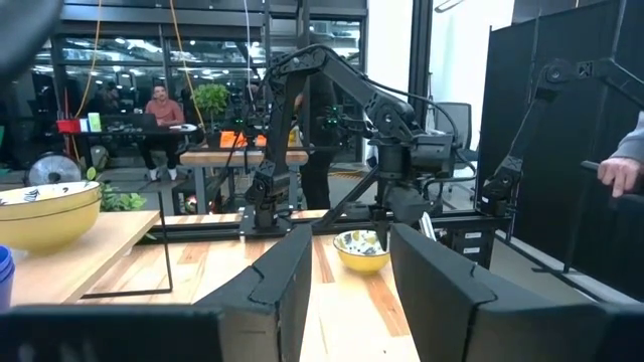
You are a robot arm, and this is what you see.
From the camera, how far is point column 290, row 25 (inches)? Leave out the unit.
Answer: 164.0
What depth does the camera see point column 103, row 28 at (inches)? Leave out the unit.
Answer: 165.4
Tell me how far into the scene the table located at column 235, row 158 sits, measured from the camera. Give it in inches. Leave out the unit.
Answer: 83.3
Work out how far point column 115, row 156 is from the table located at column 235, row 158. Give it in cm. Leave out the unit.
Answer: 317.5
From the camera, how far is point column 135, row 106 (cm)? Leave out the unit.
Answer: 438.6
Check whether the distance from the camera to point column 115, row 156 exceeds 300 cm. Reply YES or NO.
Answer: YES
